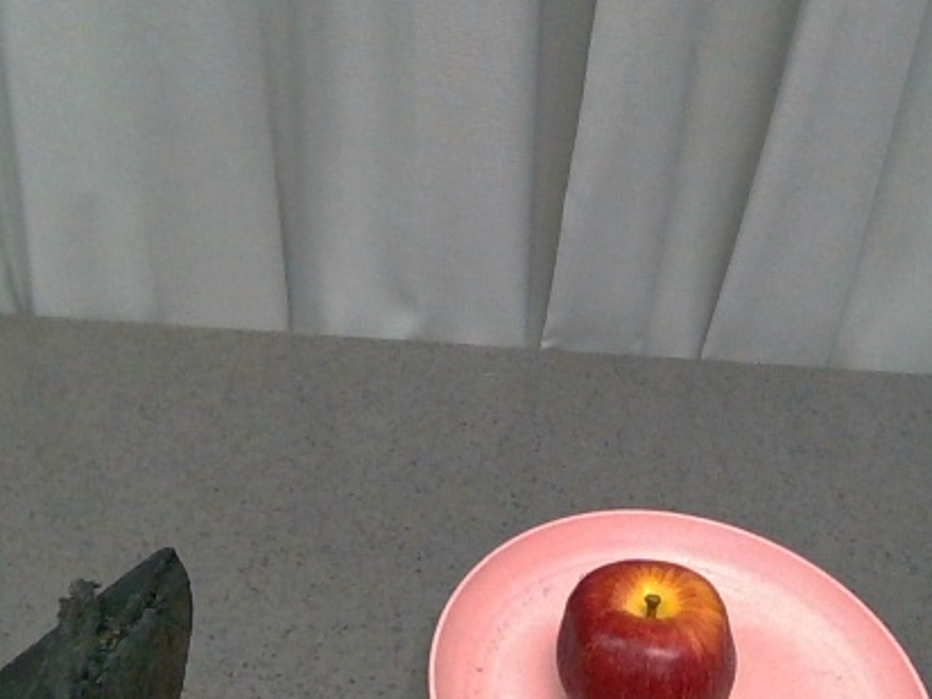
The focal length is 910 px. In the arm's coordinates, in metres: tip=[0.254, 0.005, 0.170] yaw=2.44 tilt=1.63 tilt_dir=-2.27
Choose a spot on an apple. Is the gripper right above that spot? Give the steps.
Apple: at (648, 654)
Spot straight below the gripper: below the picture
Offset right in the picture ≈ 0.065 m
Offset up in the picture ≈ 0.195 m
Picture right, in the arm's axes = (cos(yaw), sin(yaw)) = (cos(2.44), sin(2.44)) = (-0.764, 0.645)
Picture up, in the arm's axes = (-sin(yaw), cos(yaw)) = (-0.645, -0.764)
Move = offset right × picture right + offset up × picture up = 0.065 × (-0.764, 0.645) + 0.195 × (-0.645, -0.764) = (-0.175, -0.107) m
Goal = tip + move = (0.254, 0.005) + (-0.175, -0.107) = (0.079, -0.102) m
Distance to move = √((-0.175)² + (-0.107)²) = 0.205 m
Lined up (within 0.02 m)? 0.205 ≥ 0.02, so no
